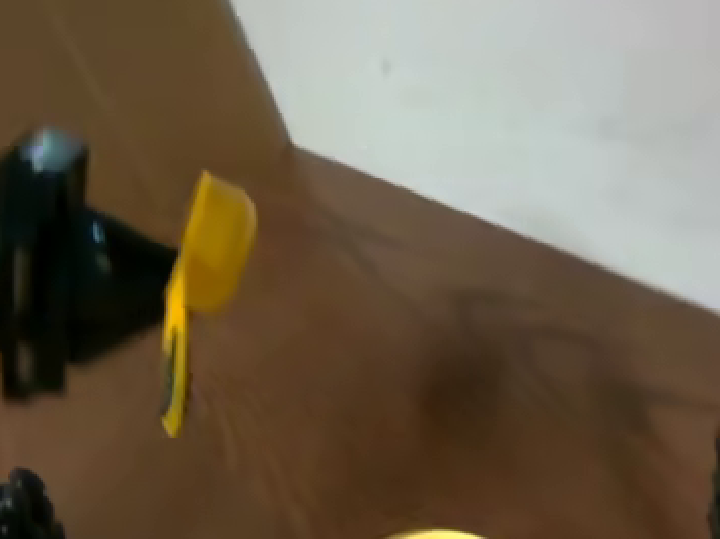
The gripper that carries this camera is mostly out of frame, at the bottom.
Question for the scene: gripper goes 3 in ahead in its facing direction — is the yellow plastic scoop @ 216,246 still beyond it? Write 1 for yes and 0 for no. 1
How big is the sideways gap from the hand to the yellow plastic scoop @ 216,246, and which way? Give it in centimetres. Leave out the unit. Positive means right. -6.5
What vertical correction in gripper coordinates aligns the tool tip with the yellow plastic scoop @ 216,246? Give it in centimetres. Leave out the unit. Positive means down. 3.5
